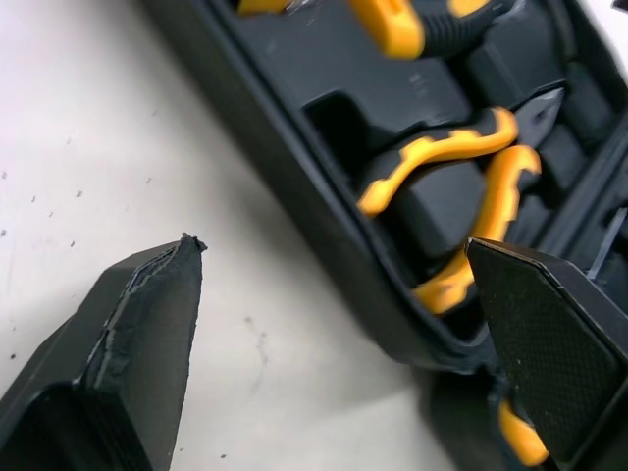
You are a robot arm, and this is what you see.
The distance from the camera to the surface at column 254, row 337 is 112mm.
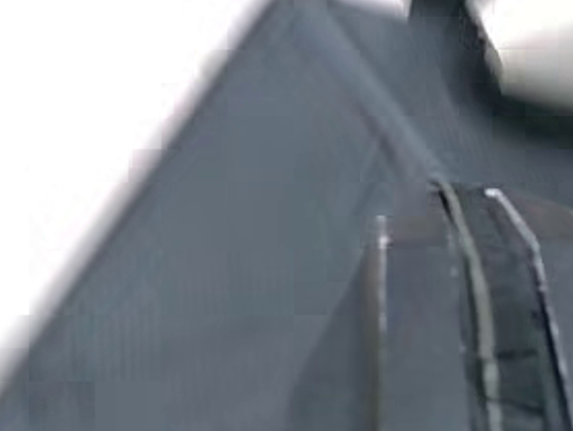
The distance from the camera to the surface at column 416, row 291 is 65mm.
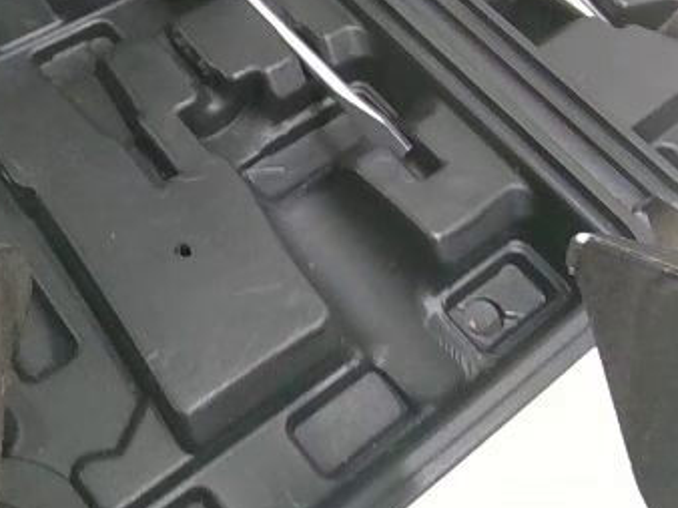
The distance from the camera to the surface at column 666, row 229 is 188mm.
